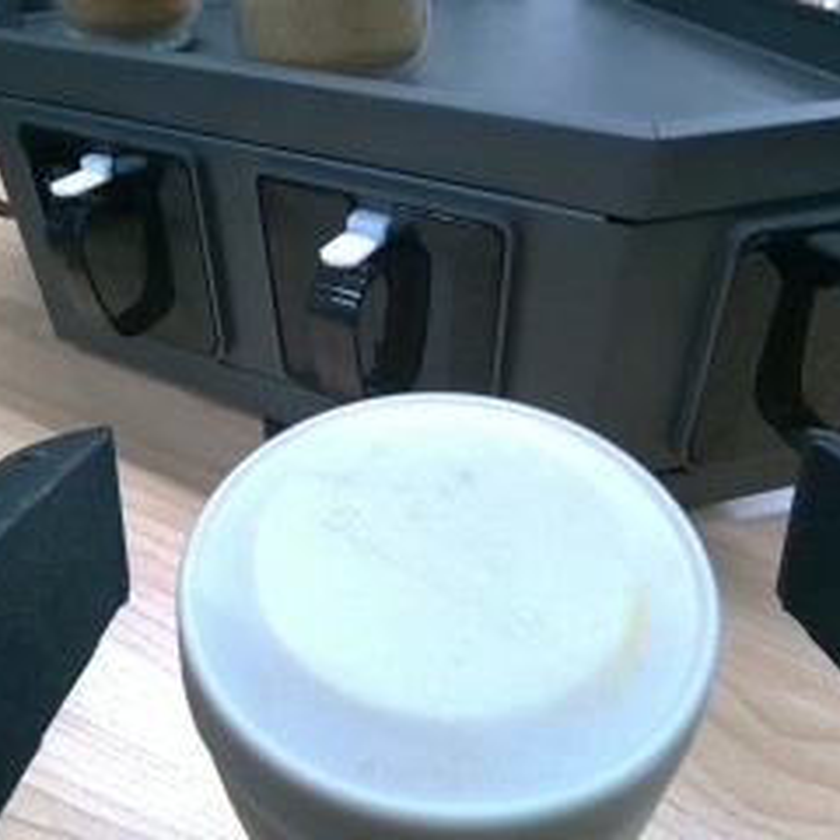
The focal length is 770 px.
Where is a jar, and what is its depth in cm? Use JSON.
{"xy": [449, 593], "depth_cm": 6.6}
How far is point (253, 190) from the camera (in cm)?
20.5
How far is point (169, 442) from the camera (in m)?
0.259
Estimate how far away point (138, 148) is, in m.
0.220
